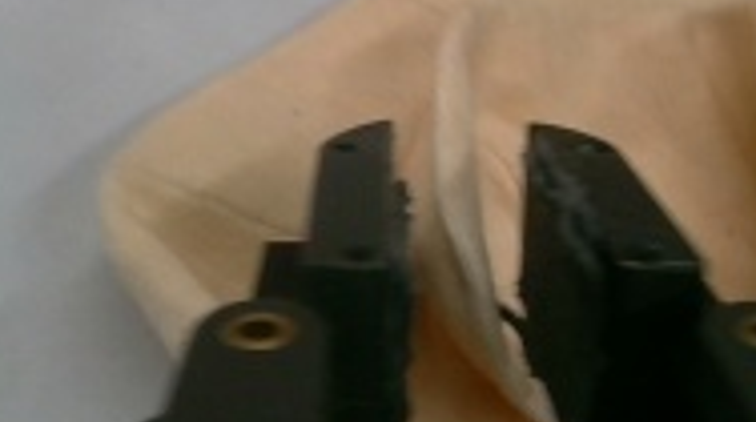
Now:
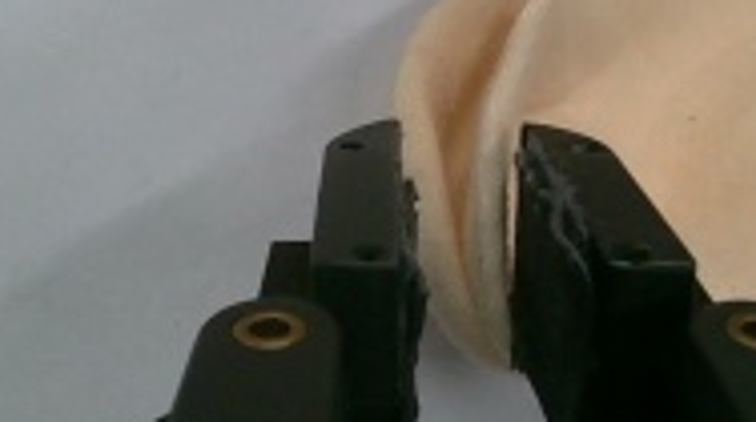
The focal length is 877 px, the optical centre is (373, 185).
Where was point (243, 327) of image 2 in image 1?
on the gripper
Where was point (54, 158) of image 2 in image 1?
out of view
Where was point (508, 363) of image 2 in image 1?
out of view
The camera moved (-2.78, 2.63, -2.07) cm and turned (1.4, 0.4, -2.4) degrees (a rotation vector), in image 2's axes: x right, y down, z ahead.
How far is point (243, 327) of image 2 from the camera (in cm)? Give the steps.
Match in image 1: it moves with the camera, so can't triangulate
Estimated depth ≈ 7.3 cm
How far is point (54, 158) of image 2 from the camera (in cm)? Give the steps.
Match in image 1: out of view, so can't triangulate
Estimated depth ≈ 12.6 cm
